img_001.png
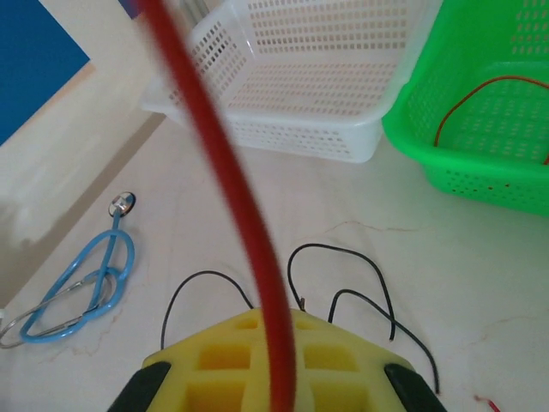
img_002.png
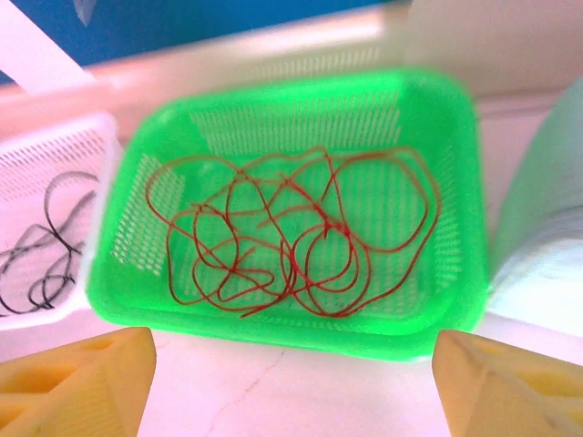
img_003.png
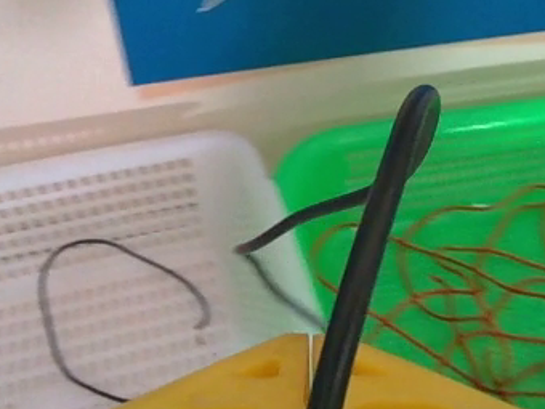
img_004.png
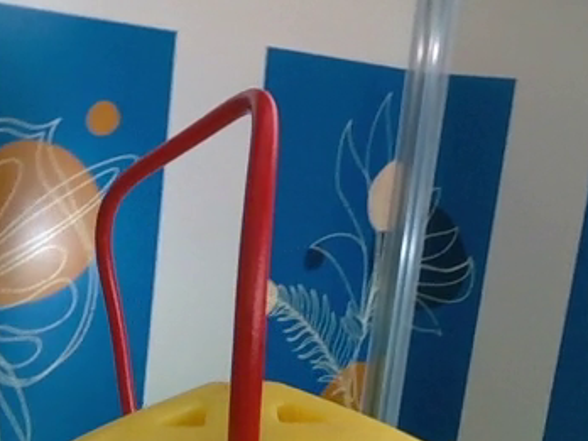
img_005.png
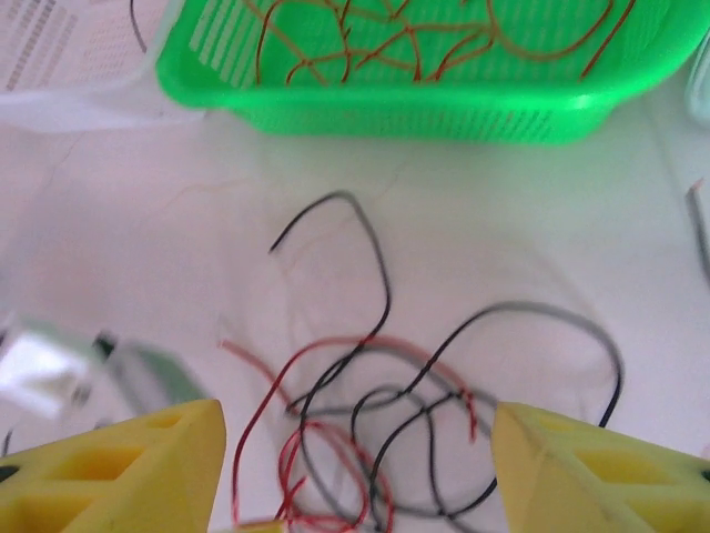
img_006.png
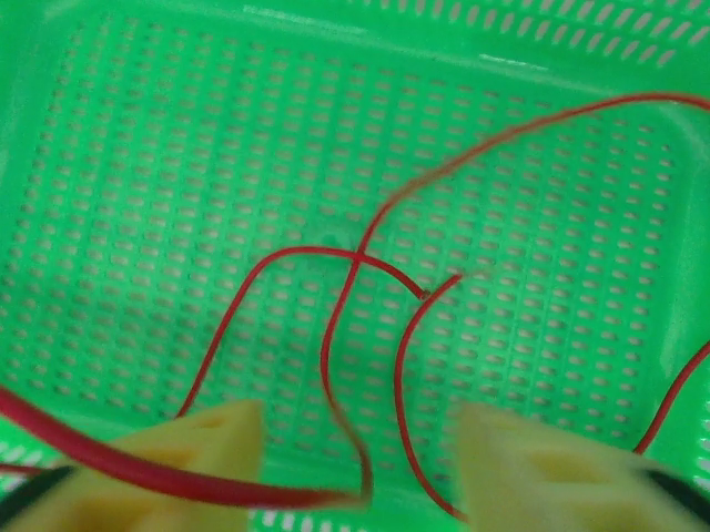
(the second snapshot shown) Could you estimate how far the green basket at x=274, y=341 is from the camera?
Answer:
277 mm.
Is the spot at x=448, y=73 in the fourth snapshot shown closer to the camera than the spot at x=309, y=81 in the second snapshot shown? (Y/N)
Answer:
N.
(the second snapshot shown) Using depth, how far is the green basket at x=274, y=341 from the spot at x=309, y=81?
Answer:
261 mm.
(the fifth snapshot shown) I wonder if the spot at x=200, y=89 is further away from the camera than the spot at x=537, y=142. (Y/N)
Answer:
Y.
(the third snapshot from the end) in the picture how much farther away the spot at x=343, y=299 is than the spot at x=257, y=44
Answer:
192 mm.
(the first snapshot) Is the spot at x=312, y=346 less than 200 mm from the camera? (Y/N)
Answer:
Y.
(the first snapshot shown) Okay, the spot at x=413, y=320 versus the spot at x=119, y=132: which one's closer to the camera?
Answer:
The spot at x=413, y=320.
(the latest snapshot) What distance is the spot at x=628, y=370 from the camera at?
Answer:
181 mm.
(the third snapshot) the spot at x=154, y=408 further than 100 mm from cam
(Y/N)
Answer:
N.
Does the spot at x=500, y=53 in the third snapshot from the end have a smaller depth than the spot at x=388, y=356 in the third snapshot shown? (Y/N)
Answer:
N.
